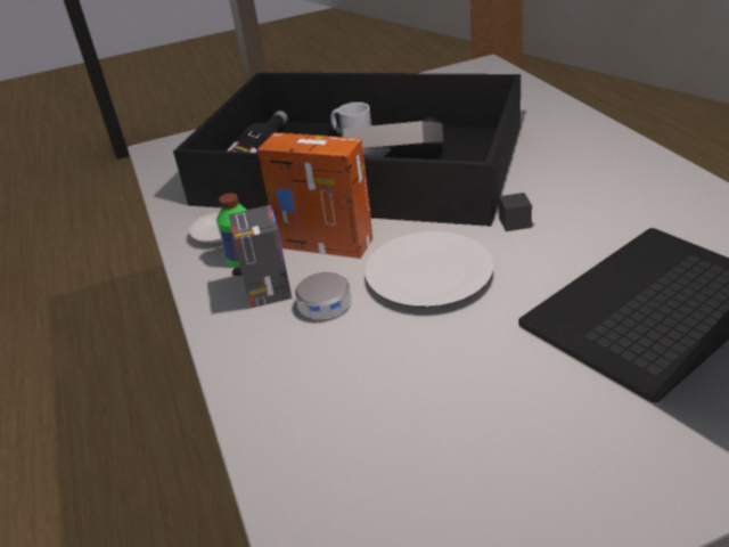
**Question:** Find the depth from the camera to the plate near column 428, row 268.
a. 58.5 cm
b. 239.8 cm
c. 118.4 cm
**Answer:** c. 118.4 cm

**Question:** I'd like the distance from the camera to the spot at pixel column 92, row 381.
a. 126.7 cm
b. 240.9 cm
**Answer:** b. 240.9 cm

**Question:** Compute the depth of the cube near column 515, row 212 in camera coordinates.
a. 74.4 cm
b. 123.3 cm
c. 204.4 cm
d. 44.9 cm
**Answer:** b. 123.3 cm

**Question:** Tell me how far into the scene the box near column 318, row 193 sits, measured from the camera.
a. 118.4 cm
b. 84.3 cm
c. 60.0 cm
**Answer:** a. 118.4 cm

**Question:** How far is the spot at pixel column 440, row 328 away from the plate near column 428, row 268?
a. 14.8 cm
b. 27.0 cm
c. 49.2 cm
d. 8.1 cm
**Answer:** a. 14.8 cm

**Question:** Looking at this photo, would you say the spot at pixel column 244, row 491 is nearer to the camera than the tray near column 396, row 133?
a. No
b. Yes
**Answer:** b. Yes

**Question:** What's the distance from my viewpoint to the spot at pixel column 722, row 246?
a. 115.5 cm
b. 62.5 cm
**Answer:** a. 115.5 cm

